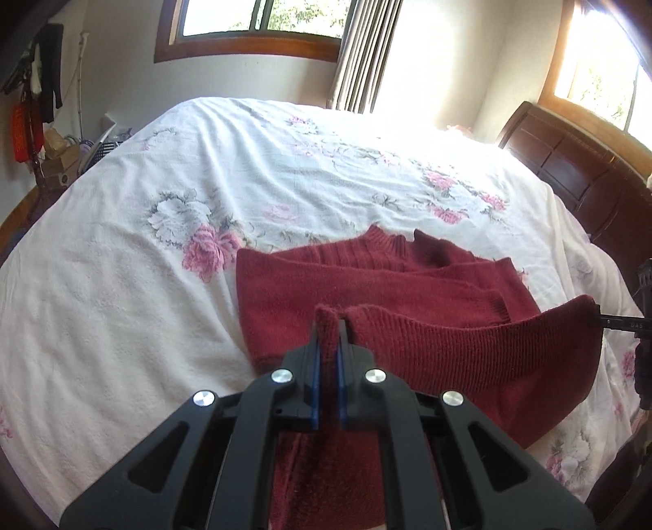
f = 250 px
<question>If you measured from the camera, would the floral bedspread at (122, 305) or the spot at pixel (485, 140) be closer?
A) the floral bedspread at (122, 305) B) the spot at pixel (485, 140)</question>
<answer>A) the floral bedspread at (122, 305)</answer>
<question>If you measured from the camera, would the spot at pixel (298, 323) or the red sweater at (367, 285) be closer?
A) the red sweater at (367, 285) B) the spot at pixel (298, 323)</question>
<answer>B) the spot at pixel (298, 323)</answer>
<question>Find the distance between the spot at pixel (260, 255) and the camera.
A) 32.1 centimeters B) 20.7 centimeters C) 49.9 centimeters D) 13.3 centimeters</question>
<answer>A) 32.1 centimeters</answer>
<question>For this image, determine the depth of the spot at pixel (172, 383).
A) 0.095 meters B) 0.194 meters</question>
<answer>B) 0.194 meters</answer>
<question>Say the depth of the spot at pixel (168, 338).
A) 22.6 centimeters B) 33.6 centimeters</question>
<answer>A) 22.6 centimeters</answer>
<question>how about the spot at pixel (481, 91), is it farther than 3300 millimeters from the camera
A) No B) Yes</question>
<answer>A) No</answer>
